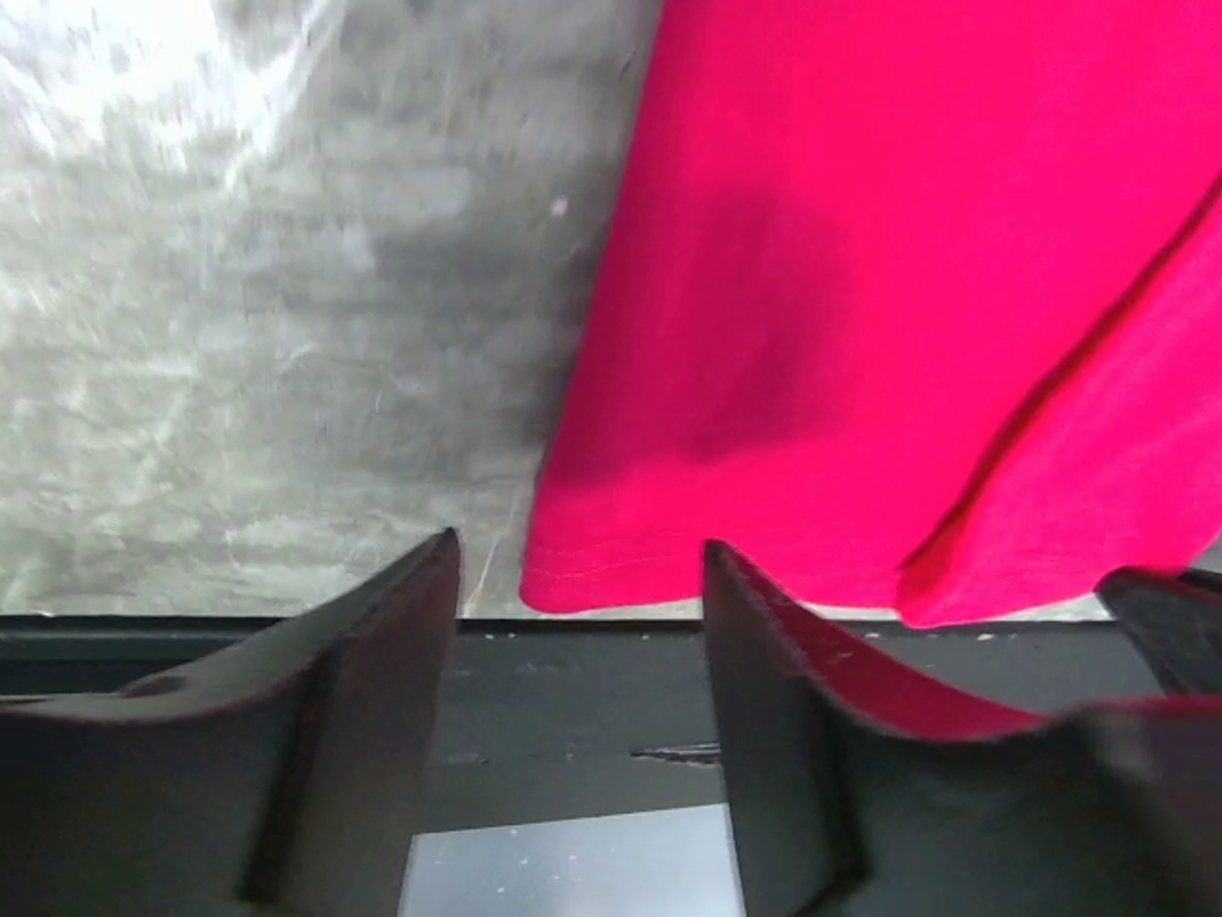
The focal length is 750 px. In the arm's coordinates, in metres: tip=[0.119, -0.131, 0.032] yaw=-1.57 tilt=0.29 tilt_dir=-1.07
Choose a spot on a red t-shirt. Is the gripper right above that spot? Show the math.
Red t-shirt: at (571, 564)
Going straight down, the gripper lands at: (559, 484)
Gap right in the image ≈ 0.002 m
Gap up in the image ≈ -0.026 m
Image right, in the arm's axes = (cos(yaw), sin(yaw)) = (cos(-1.57), sin(-1.57)) = (0.001, -1.000)
Image up, in the arm's axes = (-sin(yaw), cos(yaw)) = (1.000, 0.001)
Move = gap right × image right + gap up × image up = 0.002 × (0.001, -1.000) + (-0.026) × (1.000, 0.001) = (-0.026, -0.002) m
Goal = tip + move = (0.119, -0.131) + (-0.026, -0.002) = (0.093, -0.133) m
Length of the move = √((-0.026)² + (-0.002)²) = 0.026 m
Lined up (within 0.02 m)? 0.026 ≥ 0.02, so no
